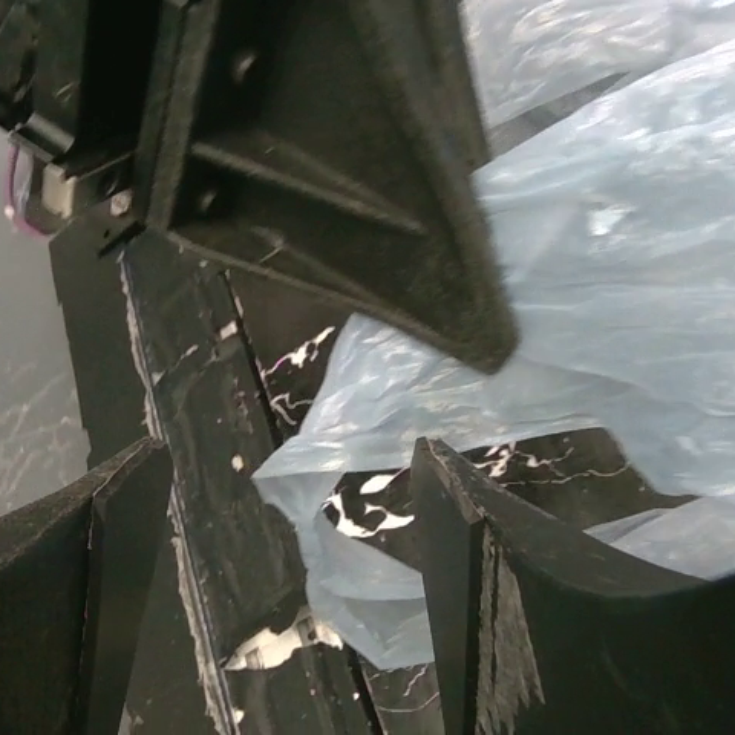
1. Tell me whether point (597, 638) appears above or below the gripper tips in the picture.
below
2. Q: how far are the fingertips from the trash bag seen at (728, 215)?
roughly 9.7 cm
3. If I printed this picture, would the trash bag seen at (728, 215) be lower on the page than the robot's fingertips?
no
